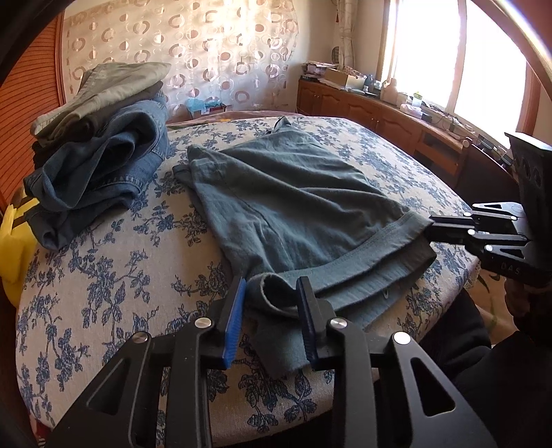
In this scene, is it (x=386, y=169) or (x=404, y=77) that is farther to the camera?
(x=404, y=77)

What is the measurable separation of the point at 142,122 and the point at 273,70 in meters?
2.198

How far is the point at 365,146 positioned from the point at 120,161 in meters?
0.412

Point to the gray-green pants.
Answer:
[293,193]

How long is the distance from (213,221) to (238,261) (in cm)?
5.1

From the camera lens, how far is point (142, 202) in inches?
8.30

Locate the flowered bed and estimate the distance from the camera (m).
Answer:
(114, 276), 0.144 m

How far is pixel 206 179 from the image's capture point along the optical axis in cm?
21.7

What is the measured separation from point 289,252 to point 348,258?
0.151ft

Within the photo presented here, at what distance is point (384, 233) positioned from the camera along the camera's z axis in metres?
0.169

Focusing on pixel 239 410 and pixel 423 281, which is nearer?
pixel 239 410

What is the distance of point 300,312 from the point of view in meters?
0.094

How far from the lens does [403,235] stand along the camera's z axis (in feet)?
0.524

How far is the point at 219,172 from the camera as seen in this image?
0.219 m

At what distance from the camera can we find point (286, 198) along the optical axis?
0.198 meters

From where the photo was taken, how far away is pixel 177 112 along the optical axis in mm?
1675

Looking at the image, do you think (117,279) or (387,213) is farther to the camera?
(387,213)

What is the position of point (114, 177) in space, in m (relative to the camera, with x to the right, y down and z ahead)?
(-0.167, -0.058, 0.176)

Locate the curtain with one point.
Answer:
[193, 45]

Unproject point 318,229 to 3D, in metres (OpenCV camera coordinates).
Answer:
(0.041, -0.002, 0.182)
